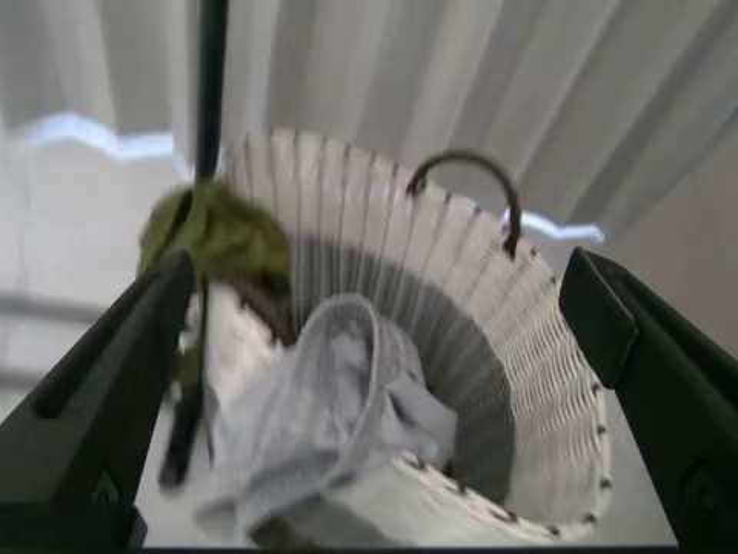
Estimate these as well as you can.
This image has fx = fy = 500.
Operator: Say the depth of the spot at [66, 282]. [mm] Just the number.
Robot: 897
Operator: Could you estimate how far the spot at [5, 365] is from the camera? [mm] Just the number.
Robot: 765
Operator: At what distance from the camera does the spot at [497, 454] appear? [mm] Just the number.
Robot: 574
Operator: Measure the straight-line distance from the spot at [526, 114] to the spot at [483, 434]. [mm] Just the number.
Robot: 784
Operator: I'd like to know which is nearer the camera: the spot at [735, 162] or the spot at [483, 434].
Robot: spot at [483, 434]
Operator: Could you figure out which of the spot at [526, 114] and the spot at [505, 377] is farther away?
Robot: spot at [526, 114]
